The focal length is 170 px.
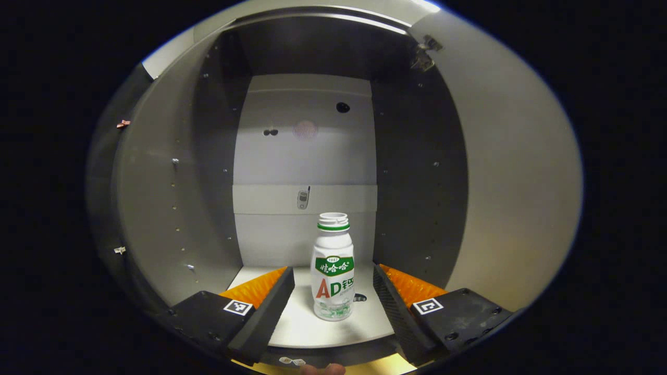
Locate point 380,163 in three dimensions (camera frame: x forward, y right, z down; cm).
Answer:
(37.2, 11.3, -7.0)

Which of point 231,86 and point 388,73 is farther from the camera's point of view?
point 388,73

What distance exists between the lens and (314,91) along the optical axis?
368 mm

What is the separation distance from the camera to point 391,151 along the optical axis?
32.5cm

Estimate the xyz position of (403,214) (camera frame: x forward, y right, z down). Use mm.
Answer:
(282, 129, 52)

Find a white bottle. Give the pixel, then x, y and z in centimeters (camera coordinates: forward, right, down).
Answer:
(333, 265), at (17.0, 0.2, 9.7)

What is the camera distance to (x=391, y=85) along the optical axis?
0.934ft

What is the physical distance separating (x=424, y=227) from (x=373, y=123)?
0.32 m

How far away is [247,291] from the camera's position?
0.279 ft

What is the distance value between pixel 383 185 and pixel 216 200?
34.7 cm

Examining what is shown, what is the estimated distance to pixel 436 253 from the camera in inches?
7.18

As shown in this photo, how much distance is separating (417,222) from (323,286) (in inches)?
6.99

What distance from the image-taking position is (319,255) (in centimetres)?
17.6

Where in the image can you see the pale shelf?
[307,328]

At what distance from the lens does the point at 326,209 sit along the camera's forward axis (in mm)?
374

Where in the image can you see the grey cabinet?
(208, 172)

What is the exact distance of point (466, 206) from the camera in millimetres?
141

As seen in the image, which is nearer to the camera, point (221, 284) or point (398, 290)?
point (398, 290)

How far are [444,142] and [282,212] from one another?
0.34 metres

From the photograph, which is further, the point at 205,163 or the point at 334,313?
the point at 205,163
